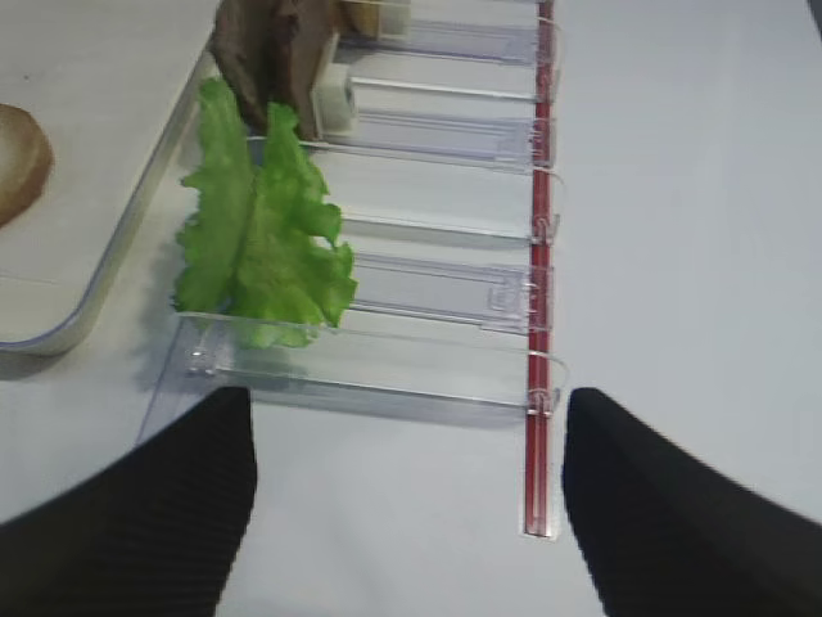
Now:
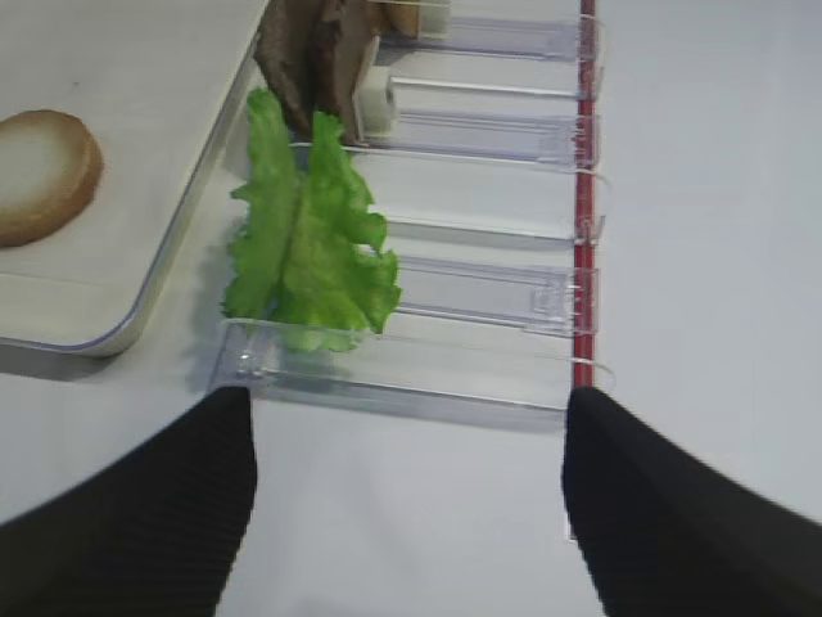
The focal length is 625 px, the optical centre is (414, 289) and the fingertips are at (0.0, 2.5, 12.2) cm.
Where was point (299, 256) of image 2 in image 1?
[254, 250]
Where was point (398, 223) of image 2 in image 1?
[358, 221]
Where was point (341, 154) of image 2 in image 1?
[295, 145]
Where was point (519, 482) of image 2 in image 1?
[478, 479]
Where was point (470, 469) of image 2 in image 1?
[428, 466]
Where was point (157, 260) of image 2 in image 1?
[107, 254]
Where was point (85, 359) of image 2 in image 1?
[28, 357]
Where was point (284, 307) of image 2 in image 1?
[238, 303]
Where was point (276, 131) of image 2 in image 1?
[230, 120]
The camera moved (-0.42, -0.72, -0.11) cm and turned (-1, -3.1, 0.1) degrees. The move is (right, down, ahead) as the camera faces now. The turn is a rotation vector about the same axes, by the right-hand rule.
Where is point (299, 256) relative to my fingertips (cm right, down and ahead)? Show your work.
In image 1: (254, 250)
Lens distortion: small
Corrected for the turn = (254, 250) rotated by (1, 3.1, -0.1) degrees = (289, 240)
Disparity in y = 240 - 256 = -16 px
Pixels from centre = 240 - 289 = -49 px
Depth = (focal length · move down - pixels from centre · move ahead) / disparity = (625 · (-0.72) - (-49) · (-0.11)) / (-16) = (-450 - 5.39) / (-16) = -455.39 / (-16) = 28.5 cm
Right of the camera = (x - centre x) · depth / focal length = (299 - 414) · 28.5 / 625 = -5.2 cm
Down from the camera = (y - centre y) · depth / focal length = (256 - 289) · 28.5 / 625 = -1.5 cm
Offset = (right, down, depth) - fingertips = (-5.2, -1.5, 28.5) - (0.0, 2.5, 12.2) = (-5.2, -4.0, 16.3) cm
Between the fingers? no
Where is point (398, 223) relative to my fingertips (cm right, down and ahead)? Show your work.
In image 1: (358, 221)
Lens distortion: small, but there's too little parallax to triangulate reliably
Depth ≈ 36.9 cm
Right of the camera = (x - centre x) · depth / focal length = (398 - 414) · 36.9 / 625 = -0.9 cm
Down from the camera = (y - centre y) · depth / focal length = (223 - 289) · 36.9 / 625 = -3.9 cm
Offset = (right, down, depth) - fingertips = (-0.9, -3.9, 36.9) - (0.0, 2.5, 12.2) = (-0.9, -6.4, 24.7) cm
Between the fingers? no
